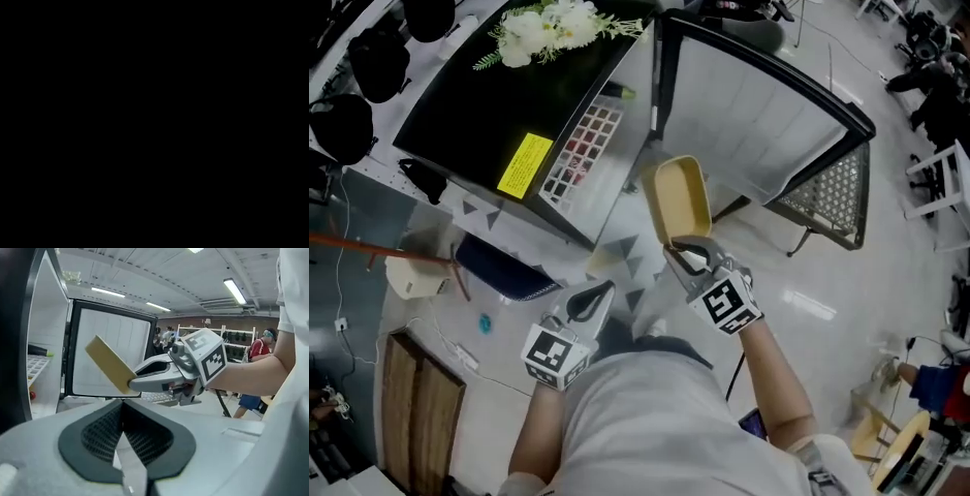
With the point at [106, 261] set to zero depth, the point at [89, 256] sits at -25 cm.
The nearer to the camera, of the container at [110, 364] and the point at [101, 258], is the container at [110, 364].
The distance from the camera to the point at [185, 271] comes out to 217 cm.
